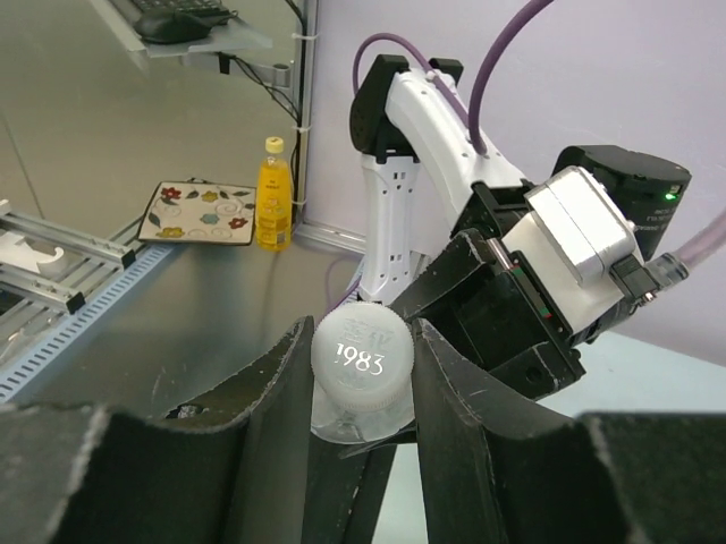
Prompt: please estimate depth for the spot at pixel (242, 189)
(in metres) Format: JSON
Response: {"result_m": 0.996}

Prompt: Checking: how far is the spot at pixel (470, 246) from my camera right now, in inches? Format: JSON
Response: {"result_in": 8.7}

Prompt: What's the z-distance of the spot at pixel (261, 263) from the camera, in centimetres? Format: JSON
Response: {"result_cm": 85.6}

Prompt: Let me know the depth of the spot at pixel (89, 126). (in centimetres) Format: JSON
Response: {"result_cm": 107.3}

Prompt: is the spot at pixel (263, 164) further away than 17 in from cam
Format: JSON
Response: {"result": true}

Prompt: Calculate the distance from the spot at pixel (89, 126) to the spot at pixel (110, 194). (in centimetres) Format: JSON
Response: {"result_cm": 18.7}

